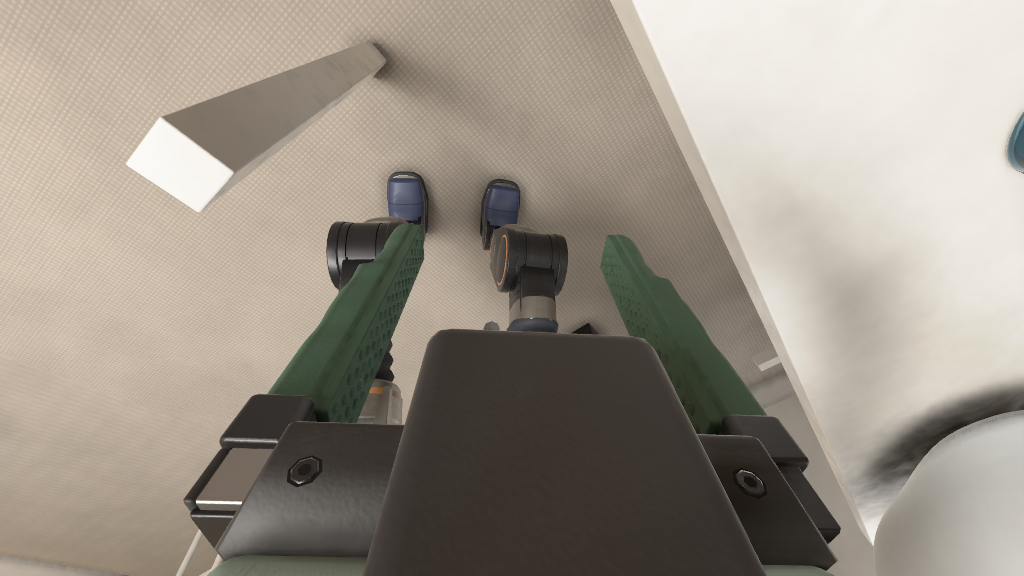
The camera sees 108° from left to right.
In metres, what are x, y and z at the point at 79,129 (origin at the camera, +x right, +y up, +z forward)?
(-0.978, 0.359, 0.843)

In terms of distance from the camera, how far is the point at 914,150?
0.28m

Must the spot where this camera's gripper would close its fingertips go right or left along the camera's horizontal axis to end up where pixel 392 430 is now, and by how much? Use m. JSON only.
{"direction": "left", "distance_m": 0.021}

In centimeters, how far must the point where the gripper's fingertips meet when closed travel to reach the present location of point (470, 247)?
98.1

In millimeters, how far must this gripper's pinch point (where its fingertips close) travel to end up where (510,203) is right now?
861

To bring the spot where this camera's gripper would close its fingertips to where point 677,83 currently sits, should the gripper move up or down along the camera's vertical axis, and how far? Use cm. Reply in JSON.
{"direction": "up", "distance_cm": 10.8}

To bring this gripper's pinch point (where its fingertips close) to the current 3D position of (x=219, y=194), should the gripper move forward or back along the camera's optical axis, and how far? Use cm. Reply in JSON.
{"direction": "forward", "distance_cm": 12.6}

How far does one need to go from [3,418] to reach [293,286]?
1.29 meters

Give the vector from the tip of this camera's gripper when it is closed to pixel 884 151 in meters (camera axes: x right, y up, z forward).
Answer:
(0.272, 0.081, 0.105)

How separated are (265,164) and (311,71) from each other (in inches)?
22.85

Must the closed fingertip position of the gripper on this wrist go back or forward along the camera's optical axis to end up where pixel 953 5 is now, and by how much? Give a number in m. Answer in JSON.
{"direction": "forward", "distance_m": 0.053}

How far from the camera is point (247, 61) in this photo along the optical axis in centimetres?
80.1

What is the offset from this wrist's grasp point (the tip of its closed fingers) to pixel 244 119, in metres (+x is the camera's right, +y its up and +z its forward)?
(-0.227, 0.123, 0.147)

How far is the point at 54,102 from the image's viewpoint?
0.81 metres

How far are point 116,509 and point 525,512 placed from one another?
280.7 centimetres

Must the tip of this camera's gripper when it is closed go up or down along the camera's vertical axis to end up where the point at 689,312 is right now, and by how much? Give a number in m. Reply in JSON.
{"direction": "down", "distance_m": 0.026}

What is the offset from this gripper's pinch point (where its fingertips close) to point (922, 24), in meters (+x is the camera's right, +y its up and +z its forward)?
(0.247, 0.140, 0.057)

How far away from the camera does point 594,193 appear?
107.1 centimetres

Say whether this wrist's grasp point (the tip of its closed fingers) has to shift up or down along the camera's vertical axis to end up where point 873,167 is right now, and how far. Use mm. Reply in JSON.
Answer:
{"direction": "up", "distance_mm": 72}

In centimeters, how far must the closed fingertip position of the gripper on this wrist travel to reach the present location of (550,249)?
45.6
